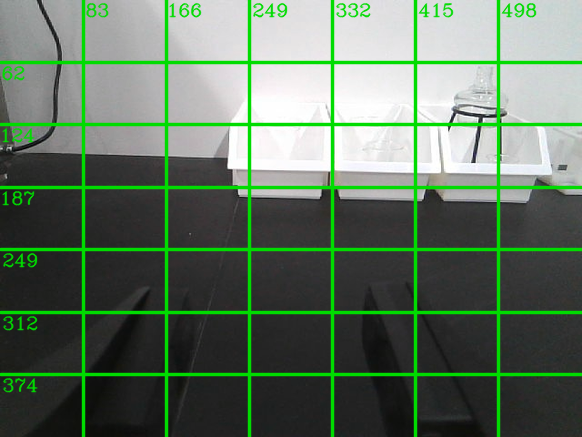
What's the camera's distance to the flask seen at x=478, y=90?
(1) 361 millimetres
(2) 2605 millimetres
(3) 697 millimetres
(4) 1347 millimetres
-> 3
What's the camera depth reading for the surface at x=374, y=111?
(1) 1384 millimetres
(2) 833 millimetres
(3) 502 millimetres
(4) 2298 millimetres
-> 2
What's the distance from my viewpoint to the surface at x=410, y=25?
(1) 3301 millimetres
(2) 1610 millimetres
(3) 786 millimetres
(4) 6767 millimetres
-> 3
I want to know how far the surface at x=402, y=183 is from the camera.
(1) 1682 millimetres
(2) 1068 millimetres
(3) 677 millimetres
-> 3
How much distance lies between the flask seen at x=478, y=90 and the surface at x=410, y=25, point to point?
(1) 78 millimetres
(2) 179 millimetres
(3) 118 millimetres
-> 2
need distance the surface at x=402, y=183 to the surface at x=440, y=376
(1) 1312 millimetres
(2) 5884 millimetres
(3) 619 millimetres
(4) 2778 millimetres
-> 3
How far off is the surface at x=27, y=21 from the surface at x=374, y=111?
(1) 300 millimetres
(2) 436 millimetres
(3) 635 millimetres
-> 3
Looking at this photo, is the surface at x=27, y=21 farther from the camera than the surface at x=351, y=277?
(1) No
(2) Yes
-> 2
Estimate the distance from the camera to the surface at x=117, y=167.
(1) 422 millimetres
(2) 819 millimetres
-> 2
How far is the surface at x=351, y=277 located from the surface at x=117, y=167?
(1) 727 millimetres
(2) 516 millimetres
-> 2
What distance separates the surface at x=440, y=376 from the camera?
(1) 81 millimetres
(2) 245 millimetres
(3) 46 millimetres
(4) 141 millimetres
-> 1
